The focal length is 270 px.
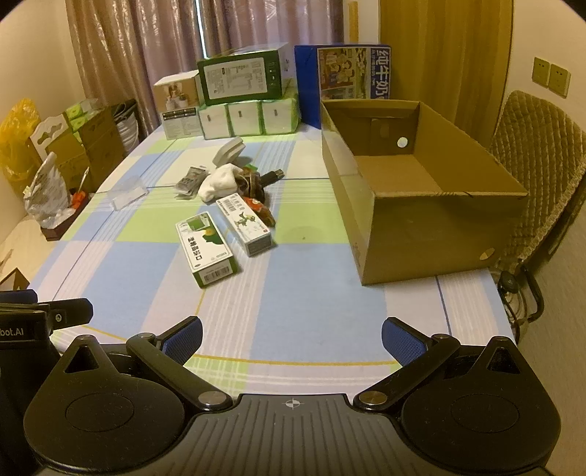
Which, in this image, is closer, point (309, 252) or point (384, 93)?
point (309, 252)

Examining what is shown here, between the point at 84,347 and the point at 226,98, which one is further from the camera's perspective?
the point at 226,98

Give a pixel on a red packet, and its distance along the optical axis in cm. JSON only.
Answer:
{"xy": [256, 207], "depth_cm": 39.7}

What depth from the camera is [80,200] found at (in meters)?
0.955

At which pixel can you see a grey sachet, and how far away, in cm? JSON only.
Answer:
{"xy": [190, 181], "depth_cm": 49.6}

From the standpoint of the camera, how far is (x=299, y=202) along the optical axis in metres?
0.453

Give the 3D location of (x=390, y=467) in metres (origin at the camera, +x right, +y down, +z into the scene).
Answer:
(0.018, 0.039, 0.036)

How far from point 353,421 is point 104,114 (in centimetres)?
168.6

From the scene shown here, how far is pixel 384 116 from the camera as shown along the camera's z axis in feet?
1.569

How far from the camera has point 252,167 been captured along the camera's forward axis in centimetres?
52.0

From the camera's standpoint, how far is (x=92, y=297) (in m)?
0.334

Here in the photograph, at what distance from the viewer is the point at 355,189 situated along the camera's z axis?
30.0cm

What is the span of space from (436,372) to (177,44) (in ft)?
6.108

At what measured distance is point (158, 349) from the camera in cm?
7.7

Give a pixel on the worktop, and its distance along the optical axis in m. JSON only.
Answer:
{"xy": [315, 315], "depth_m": 0.303}

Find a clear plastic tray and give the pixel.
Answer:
(128, 194)

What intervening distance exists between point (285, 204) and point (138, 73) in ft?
5.384

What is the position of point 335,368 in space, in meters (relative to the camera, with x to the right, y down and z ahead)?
(0.044, 0.116, 0.258)

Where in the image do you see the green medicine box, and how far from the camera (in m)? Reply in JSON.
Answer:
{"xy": [207, 249], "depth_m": 0.343}

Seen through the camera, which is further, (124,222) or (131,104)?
(131,104)

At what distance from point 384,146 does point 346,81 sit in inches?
9.26

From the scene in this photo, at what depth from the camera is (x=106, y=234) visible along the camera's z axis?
0.439m

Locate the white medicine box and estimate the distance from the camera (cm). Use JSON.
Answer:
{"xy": [244, 223], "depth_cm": 38.1}
